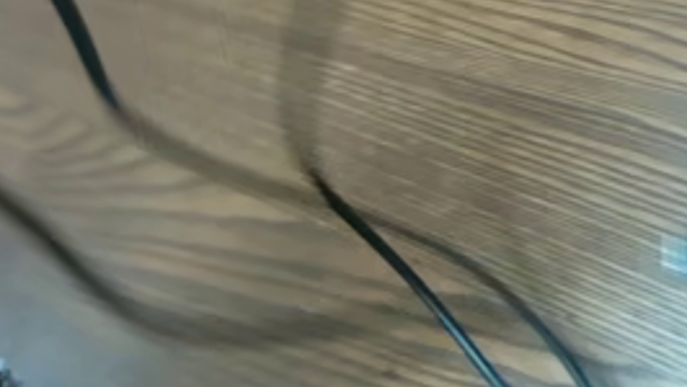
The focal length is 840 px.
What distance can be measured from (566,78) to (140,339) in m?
0.262

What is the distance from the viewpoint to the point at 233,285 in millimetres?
439

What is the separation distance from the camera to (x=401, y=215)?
1.284 ft

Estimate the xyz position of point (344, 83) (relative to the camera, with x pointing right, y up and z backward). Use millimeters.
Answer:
(2, 57, -430)

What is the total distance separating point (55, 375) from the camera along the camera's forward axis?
497 millimetres

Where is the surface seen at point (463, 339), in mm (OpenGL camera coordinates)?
(52, -61, -358)

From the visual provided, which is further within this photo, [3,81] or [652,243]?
[3,81]

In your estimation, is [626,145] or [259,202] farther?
[259,202]

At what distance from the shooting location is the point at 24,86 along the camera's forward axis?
58.8 cm

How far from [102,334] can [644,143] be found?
1.017 ft

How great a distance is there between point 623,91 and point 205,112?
24.1cm

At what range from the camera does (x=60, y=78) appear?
56.6 cm

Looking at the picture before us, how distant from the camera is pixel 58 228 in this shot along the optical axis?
528mm

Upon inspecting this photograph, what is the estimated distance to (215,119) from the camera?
476 mm

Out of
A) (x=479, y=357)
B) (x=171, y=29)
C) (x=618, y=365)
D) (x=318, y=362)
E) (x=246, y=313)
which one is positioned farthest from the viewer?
(x=171, y=29)

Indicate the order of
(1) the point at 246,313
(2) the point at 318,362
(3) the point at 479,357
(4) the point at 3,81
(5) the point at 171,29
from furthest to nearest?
(4) the point at 3,81
(5) the point at 171,29
(1) the point at 246,313
(2) the point at 318,362
(3) the point at 479,357

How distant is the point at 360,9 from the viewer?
0.436 metres

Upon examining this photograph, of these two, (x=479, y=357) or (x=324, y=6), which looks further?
(x=324, y=6)

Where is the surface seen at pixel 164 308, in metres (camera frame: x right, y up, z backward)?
(-0.092, -0.059, -0.463)

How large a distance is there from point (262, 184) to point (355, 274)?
7.9cm

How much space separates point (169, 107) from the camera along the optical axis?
501mm

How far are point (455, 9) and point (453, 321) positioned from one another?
0.492 feet

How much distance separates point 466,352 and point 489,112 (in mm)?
107
